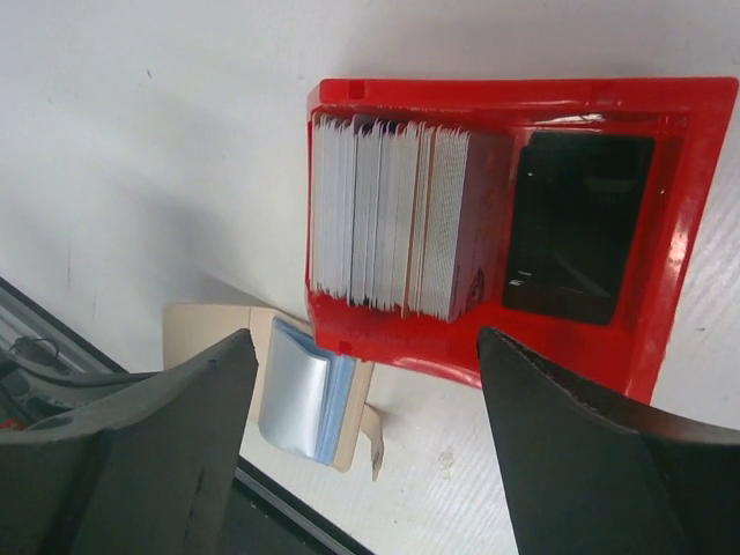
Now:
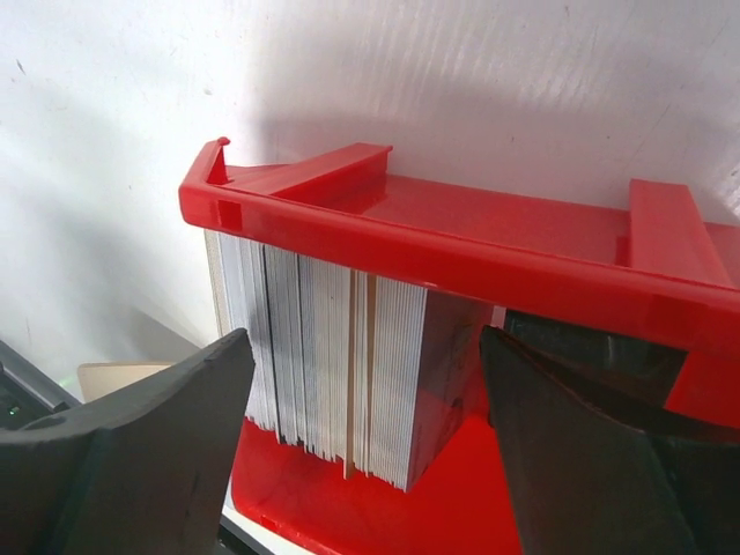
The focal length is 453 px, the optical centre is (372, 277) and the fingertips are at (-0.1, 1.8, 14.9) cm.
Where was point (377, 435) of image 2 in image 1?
[428, 277]
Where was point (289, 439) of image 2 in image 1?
[357, 301]
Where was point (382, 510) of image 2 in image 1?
[429, 340]
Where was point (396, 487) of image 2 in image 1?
[440, 319]
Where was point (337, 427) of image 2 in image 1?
[397, 275]
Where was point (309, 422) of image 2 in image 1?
[375, 278]
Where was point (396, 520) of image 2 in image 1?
[439, 346]
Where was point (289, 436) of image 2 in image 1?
[358, 297]
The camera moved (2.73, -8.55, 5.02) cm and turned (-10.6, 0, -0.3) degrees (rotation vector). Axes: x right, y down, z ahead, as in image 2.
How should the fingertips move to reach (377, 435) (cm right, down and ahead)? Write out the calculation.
In image 1: (428, 277)
Lens distortion: small
Corrected for the turn = (428, 277) rotated by (10.6, 0, 0.3) degrees = (429, 193)
Shift in y = 193 - 435 = -242 px
Pixels from centre = 193 - 277 = -84 px
Depth = (focal length × move down - pixels from centre × move ahead) / shift = (453 × (-8.55) - (-84) × 5.02) / (-242) = (-3873.15 - (-421.68)) / (-242) = -3451.47 / (-242) = 14.3 cm
Right of the camera = (x - centre x) × depth / focal length = (377 - 372) × 14.3 / 453 = 0.2 cm
Down from the camera = (y - centre y) × depth / focal length = (435 - 277) × 14.3 / 453 = 5.0 cm
From the fingertips = (right, down, depth) - fingertips = (0.2, 5.0, 14.3) - (-0.1, 1.8, 14.9) = (0.3, 3.2, -0.6) cm
Between the fingers? maybe
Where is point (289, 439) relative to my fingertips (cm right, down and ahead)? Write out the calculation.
In image 1: (357, 301)
Lens distortion: small
Corrected for the turn = (357, 301) rotated by (10.6, 0, 0.3) degrees = (357, 217)
Shift in y = 217 - 439 = -222 px
Pixels from centre = 217 - 277 = -60 px
Depth = (focal length × move down - pixels from centre × move ahead) / shift = (453 × (-8.55) - (-60) × 5.02) / (-222) = (-3873.15 - (-301.2)) / (-222) = -3571.95 / (-222) = 16.1 cm
Right of the camera = (x - centre x) × depth / focal length = (289 - 372) × 16.1 / 453 = -2.9 cm
Down from the camera = (y - centre y) × depth / focal length = (439 - 277) × 16.1 / 453 = 5.8 cm
From the fingertips = (right, down, depth) - fingertips = (-2.9, 5.8, 16.1) - (-0.1, 1.8, 14.9) = (-2.8, 4.0, 1.2) cm
Between the fingers? no
